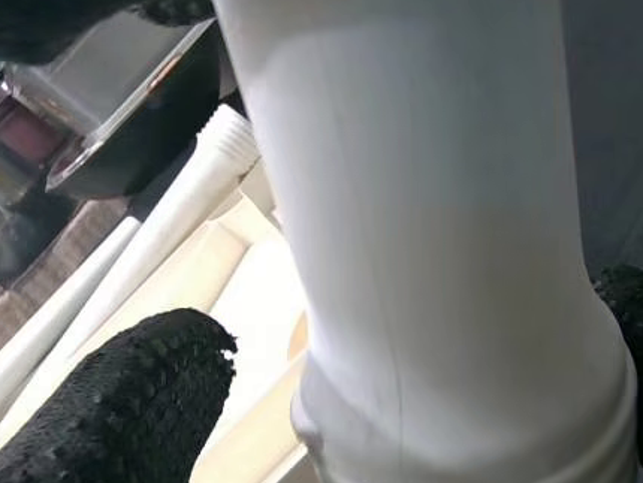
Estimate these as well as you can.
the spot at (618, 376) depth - 0.066m
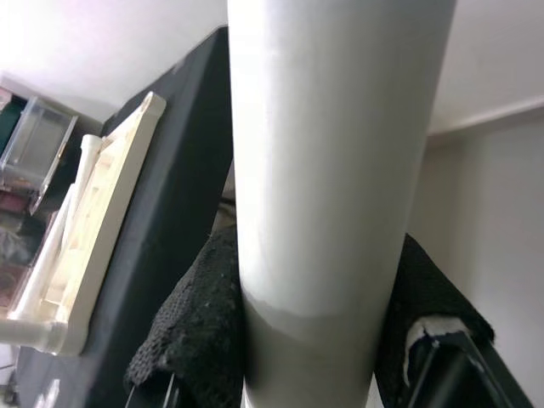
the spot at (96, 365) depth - 0.483m
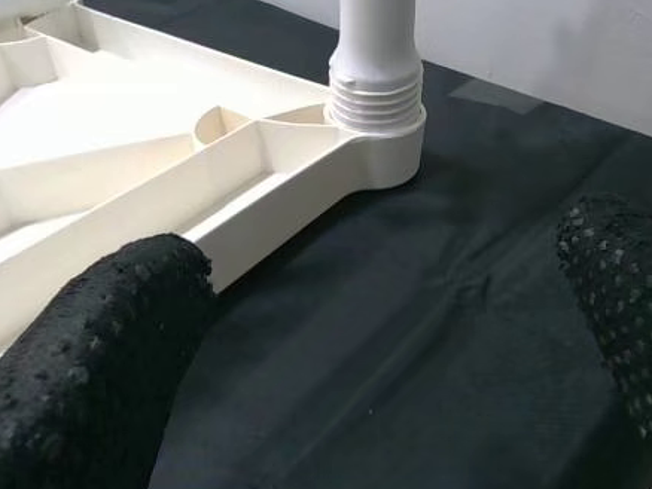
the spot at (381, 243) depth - 0.278m
